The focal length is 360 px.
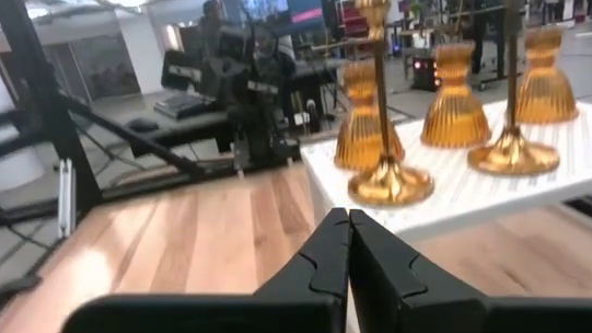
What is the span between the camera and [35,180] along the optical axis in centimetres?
404.0

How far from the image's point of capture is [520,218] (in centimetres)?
43.4

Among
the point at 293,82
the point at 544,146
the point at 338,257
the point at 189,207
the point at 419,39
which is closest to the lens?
the point at 338,257

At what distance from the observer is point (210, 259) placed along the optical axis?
49.0cm

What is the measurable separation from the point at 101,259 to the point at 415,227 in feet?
1.650

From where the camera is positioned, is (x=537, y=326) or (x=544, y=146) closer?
(x=537, y=326)

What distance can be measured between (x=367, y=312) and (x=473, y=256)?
14.35 inches

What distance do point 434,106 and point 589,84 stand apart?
15.233 feet

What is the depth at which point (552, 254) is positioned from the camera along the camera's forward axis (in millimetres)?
364

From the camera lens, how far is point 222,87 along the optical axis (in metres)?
0.557

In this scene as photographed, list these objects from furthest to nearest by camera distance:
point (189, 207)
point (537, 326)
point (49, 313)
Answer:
point (189, 207) → point (49, 313) → point (537, 326)

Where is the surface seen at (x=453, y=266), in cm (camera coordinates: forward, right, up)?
(37.8, 17.3, -11.0)

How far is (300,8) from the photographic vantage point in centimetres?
103.9

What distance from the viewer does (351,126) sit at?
1.089 ft

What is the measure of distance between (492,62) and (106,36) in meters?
5.052

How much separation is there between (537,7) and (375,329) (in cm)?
614.5

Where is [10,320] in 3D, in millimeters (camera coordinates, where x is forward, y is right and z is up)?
(450, -346, -187)

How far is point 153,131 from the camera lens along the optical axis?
41.03 inches

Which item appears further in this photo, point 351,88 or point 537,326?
point 351,88

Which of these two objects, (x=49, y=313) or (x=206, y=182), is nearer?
(x=49, y=313)

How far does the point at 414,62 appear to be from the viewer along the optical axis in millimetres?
5258

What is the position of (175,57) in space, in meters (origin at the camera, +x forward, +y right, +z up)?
(0.561, -0.187, 0.170)

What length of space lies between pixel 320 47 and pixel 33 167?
4163mm
